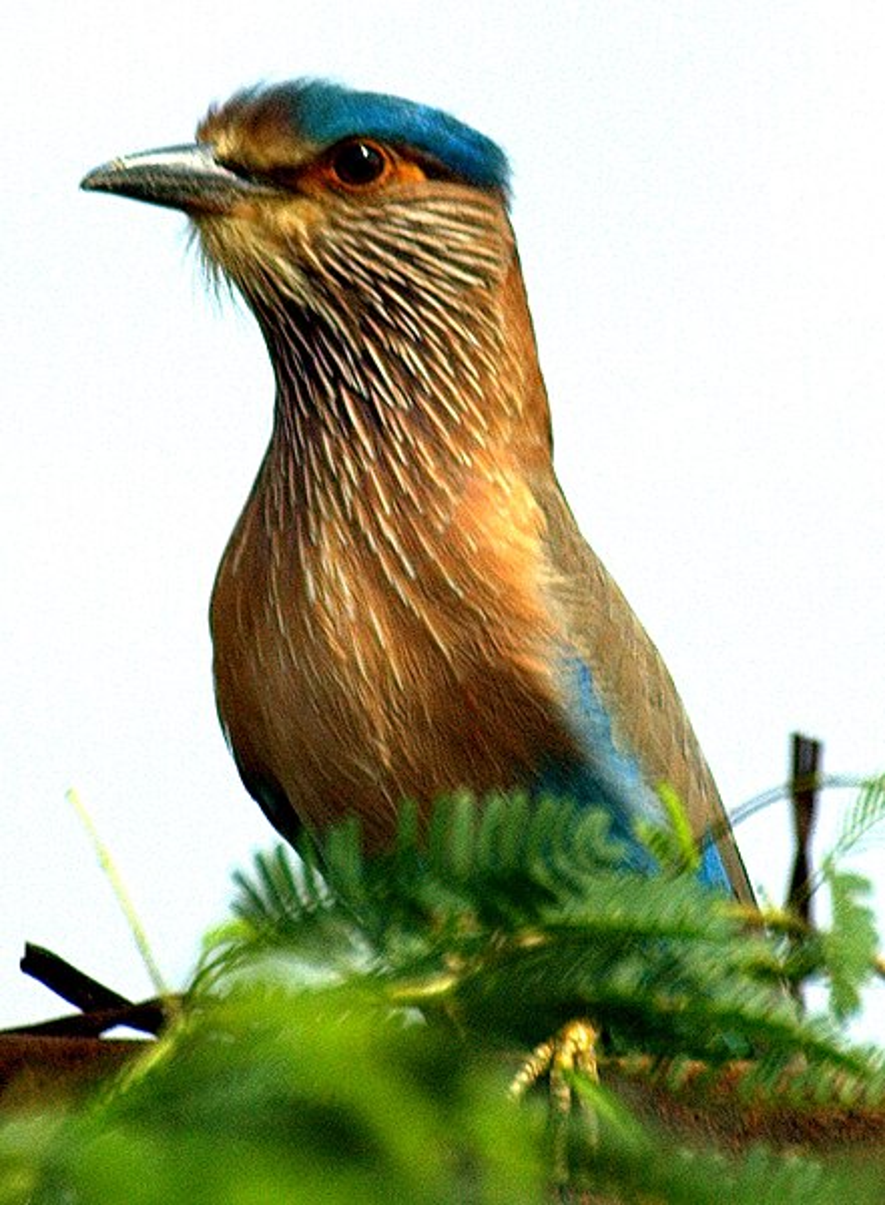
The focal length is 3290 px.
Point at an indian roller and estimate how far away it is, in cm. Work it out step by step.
Pixel: (408, 491)
Opposite edges: (281, 87), (637, 864)
Size in the image = √((637 - 281)² + (864 - 87)²) = 855 px
Physical size ≈ 17.0 cm
Distance from the camera = focal length × physical size / size in the image = 3290 × 17.0 / 855 = 65.4 cm
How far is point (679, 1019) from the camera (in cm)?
37.0
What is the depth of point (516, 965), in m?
0.366
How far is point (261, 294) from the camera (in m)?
0.682
